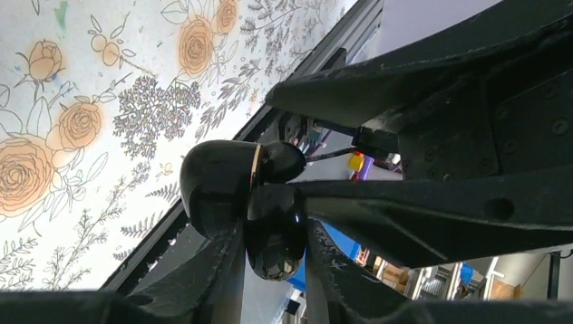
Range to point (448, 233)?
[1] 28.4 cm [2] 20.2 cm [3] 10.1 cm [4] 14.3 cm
[4] 14.3 cm

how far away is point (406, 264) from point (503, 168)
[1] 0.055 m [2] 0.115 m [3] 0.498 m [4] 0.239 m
[1] 0.055 m

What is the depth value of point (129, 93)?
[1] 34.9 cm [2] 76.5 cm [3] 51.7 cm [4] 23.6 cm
[4] 23.6 cm

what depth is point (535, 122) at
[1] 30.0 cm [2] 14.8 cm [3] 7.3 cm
[2] 14.8 cm

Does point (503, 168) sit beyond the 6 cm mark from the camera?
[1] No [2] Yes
[2] Yes

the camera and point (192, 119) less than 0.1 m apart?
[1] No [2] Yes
[1] No

